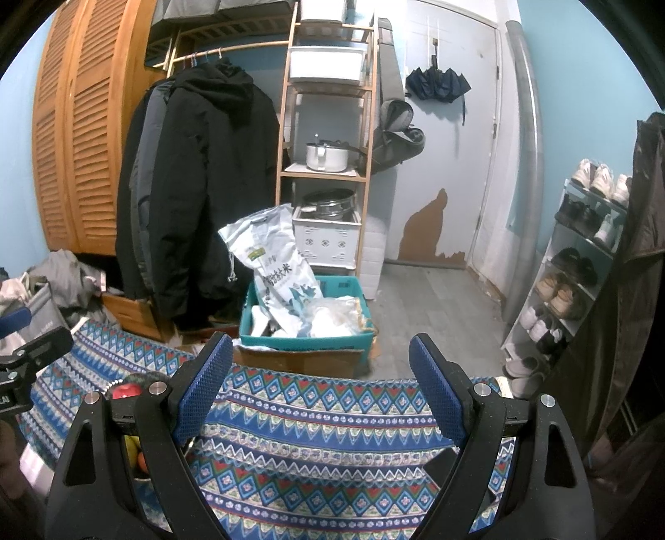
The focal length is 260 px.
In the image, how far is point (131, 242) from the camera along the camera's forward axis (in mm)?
632

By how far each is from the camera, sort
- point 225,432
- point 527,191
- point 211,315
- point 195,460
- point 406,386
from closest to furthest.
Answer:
1. point 195,460
2. point 225,432
3. point 406,386
4. point 211,315
5. point 527,191

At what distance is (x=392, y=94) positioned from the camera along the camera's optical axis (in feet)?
2.307

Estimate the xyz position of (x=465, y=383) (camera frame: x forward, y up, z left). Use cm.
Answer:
(7.3, -4.0, -5.0)

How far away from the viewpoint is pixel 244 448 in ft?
1.097

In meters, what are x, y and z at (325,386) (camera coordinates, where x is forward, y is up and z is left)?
(0.465, -0.230, -0.007)

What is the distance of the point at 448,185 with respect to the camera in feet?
4.928

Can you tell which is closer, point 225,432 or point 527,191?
point 225,432

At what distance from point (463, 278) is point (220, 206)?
167.5 cm

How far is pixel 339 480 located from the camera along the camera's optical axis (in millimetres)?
313

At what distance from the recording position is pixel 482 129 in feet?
4.213

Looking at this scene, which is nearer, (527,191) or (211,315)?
(211,315)

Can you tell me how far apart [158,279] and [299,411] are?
530 millimetres

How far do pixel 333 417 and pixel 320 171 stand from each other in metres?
0.715

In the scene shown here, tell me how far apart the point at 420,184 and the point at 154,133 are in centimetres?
149.4

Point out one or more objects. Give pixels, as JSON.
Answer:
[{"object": "shoe rack", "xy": [582, 258]}]

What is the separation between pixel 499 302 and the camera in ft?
4.598

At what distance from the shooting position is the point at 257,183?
0.770m
